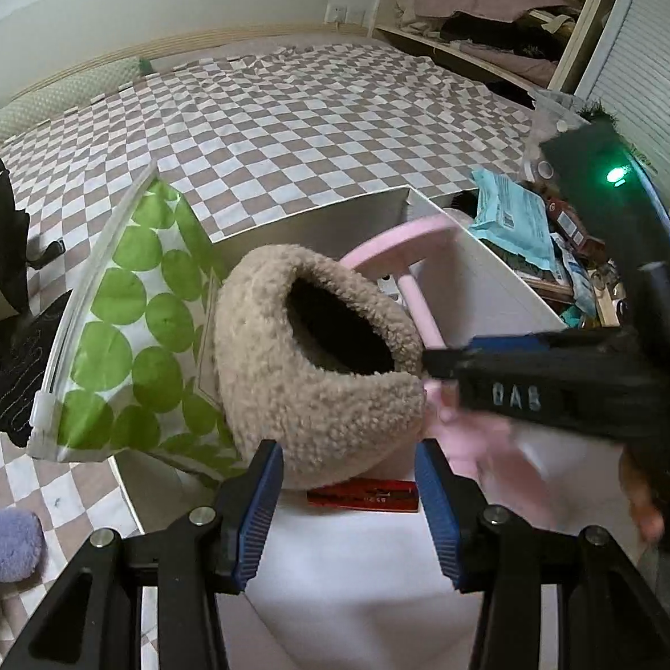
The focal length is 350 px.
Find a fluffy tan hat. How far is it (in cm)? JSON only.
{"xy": [303, 378], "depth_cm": 14.5}
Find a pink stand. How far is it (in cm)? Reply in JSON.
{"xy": [407, 242], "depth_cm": 21.7}
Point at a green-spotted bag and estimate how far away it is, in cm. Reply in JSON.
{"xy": [126, 335], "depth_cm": 11.0}
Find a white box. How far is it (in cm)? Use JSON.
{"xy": [349, 597], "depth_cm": 20.1}
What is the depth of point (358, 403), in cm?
15.5
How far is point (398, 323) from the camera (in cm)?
20.3
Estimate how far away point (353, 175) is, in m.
0.44
